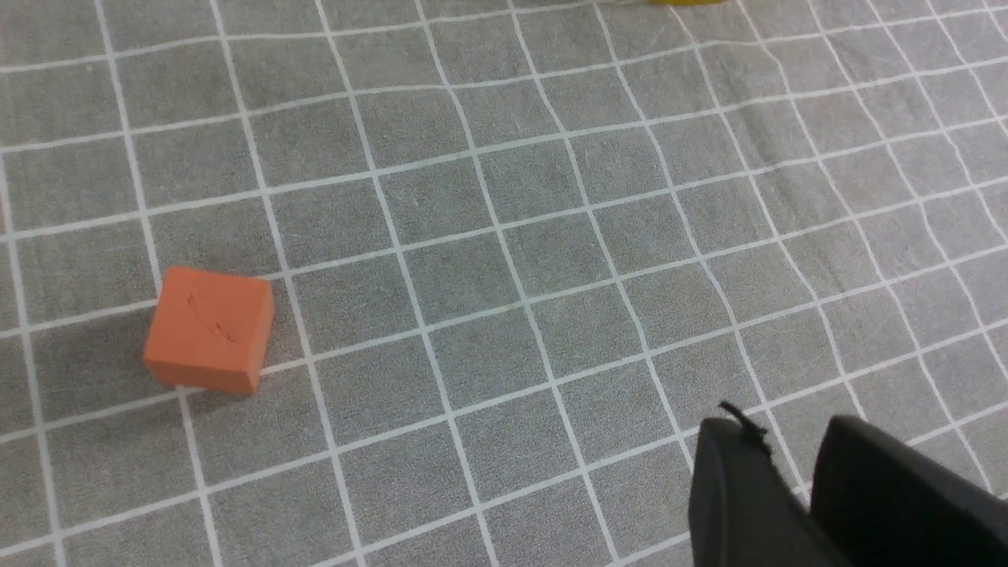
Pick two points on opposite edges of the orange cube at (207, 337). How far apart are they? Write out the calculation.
Physical size ≈ 4.4 cm
Endpoints: (200, 388), (218, 273)
Apparent size = √((218 − 200)² + (388 − 273)²) = 116 px
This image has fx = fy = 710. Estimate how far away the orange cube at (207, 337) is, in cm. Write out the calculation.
Depth = focal length × physical size / apparent size = 710 × 4.4 / 116 = 26.9 cm
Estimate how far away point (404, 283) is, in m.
0.314
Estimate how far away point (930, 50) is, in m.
0.471
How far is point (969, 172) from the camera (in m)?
0.435
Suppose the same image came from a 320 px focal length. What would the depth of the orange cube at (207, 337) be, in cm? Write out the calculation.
Depth = focal length × physical size / apparent size = 320 × 4.4 / 116 = 12.1 cm
